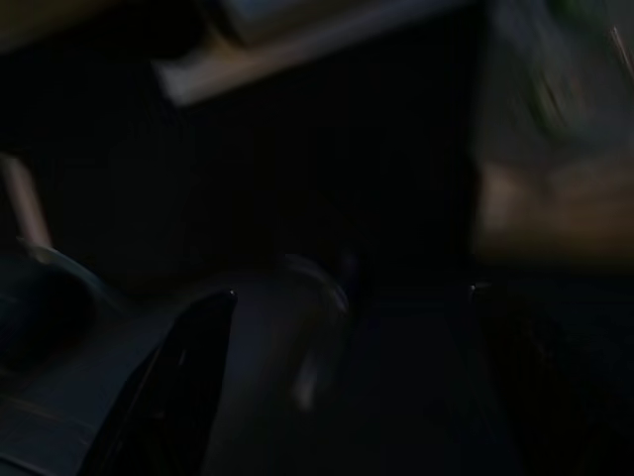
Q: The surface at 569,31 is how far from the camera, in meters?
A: about 0.541 m
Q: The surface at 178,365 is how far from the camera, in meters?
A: about 0.074 m
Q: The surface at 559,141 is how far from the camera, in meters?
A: about 0.561 m
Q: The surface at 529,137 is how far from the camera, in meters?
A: about 0.564 m
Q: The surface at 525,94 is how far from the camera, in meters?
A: about 0.554 m
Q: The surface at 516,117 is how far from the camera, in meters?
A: about 0.560 m
